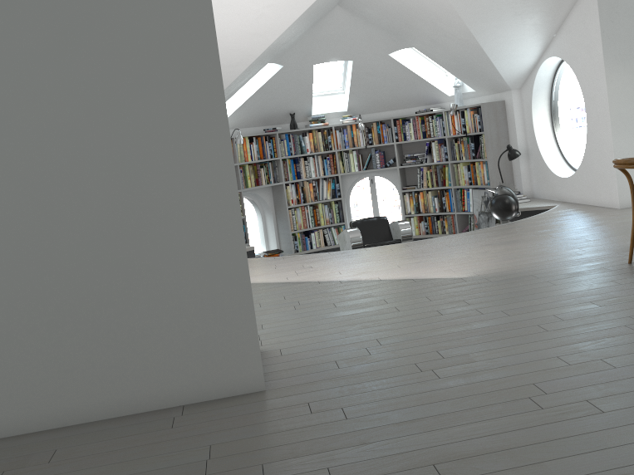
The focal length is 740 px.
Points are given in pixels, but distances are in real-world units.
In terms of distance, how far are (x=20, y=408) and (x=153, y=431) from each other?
635mm

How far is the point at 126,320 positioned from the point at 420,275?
9.10ft

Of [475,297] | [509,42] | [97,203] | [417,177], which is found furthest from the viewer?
[417,177]

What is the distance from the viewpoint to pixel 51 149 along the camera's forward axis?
318 cm

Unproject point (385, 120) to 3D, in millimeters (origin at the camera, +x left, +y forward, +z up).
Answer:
(-1103, 11652, 1867)

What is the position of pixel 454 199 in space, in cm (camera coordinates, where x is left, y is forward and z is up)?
(-205, 1092, 56)

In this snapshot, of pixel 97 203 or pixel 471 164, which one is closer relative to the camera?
pixel 97 203

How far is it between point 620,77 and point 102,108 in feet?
19.8

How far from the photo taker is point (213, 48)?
3.21 m

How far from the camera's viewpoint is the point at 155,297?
10.8 feet

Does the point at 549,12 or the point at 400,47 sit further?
the point at 400,47

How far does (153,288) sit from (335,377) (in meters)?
0.92

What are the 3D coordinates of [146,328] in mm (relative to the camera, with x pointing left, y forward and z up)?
(744, 3304, -395)

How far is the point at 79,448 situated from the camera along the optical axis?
303cm

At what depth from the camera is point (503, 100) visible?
9.93 meters

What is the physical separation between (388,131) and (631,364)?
8.62 meters

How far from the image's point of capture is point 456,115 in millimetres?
10598

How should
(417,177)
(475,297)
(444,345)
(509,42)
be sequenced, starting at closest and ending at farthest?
(444,345) < (475,297) < (509,42) < (417,177)

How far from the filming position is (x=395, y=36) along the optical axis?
9647 mm

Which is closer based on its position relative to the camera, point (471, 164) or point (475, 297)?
point (475, 297)

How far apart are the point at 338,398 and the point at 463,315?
4.31 ft

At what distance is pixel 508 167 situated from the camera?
32.9 feet

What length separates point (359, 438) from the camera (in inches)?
107
